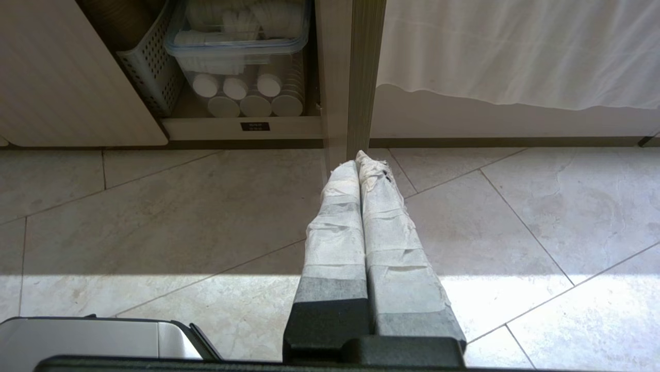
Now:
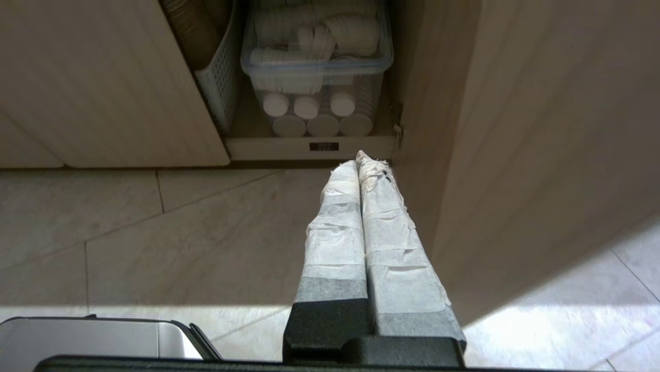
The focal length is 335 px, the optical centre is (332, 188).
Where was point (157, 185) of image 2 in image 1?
[101, 164]
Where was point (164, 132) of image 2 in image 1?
[98, 111]
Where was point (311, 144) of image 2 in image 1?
[242, 124]
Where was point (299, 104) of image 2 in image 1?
[227, 84]
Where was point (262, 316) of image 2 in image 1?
[187, 283]
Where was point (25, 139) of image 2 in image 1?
out of view
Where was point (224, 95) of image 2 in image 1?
[160, 77]
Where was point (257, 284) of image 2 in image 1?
[185, 255]
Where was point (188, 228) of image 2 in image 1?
[126, 204]
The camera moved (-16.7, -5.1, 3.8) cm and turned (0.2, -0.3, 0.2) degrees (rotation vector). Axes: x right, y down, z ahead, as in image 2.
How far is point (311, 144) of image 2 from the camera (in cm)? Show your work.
In image 1: (242, 124)
Lens distortion: small
Corrected for the turn = (242, 124) rotated by (-0.2, 0.3, -0.2) degrees = (244, 126)
Shift in x = 244 - 311 = -67 px
Pixels from centre = 244 - 332 = -88 px
Depth = (focal length * move right - pixels from centre * move ahead) / shift = (335 * (-16.7) - (-88) * 3.8) / (-67) = (-5594.5 - (-334.4)) / (-67) = -5260.1 / (-67) = 78.5 cm
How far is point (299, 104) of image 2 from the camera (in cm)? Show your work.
In image 1: (227, 84)
Lens distortion: small
Corrected for the turn = (227, 84) rotated by (-0.2, 0.3, -0.2) degrees = (229, 86)
Shift in x = 229 - 299 = -70 px
Pixels from centre = 229 - 332 = -103 px
Depth = (focal length * move right - pixels from centre * move ahead) / shift = (335 * (-16.7) - (-103) * 3.8) / (-70) = (-5594.5 - (-391.4)) / (-70) = -5203.1 / (-70) = 74.3 cm
